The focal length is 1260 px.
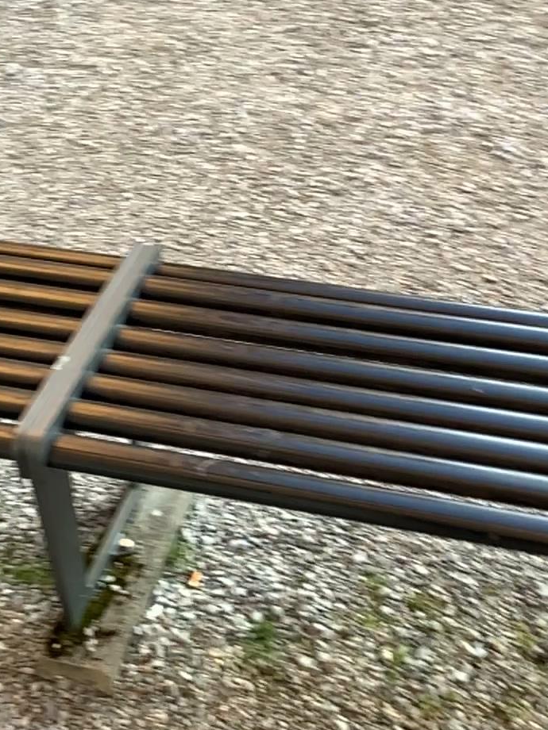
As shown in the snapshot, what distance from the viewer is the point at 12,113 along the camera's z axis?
362 centimetres

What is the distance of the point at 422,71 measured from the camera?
3.86 metres

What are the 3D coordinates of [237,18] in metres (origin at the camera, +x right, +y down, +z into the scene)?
(-0.12, -1.18, 4.23)

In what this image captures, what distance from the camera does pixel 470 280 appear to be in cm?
287

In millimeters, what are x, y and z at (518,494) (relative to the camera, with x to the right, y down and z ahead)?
(303, 161, 1597)

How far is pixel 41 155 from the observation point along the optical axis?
3412mm

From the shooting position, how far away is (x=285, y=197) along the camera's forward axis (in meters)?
3.21

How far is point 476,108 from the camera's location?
3.64 m

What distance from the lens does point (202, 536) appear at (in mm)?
2183

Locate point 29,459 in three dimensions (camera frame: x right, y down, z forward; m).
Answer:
(-0.33, 0.13, 1.67)

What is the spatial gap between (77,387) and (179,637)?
0.50 metres

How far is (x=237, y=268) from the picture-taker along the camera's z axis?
2.92 m

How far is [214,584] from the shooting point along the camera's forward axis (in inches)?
83.0
